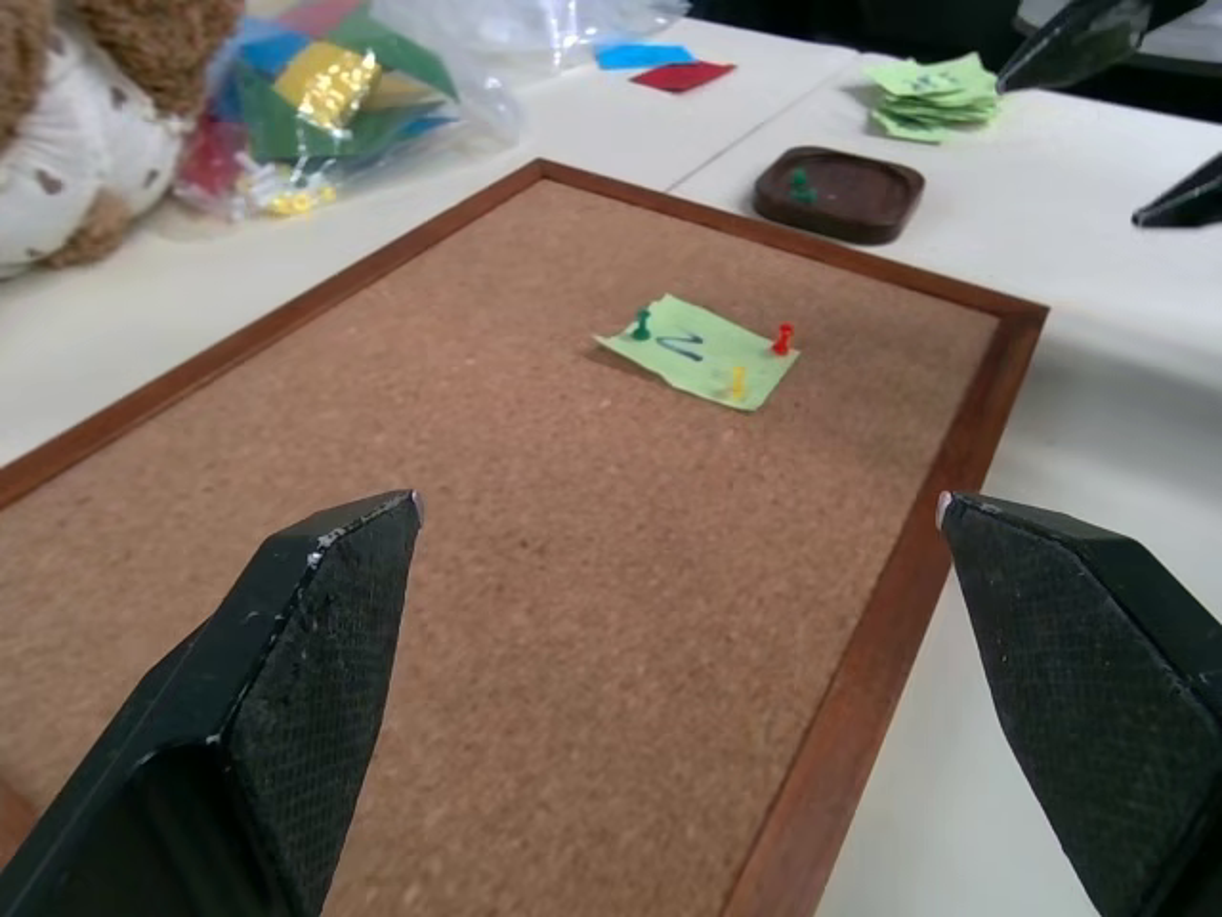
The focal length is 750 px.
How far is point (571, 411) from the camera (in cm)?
29.0
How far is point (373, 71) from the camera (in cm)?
43.9
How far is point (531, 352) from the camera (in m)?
0.316
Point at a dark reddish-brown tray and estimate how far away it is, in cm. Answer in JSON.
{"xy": [839, 190], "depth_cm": 43.9}
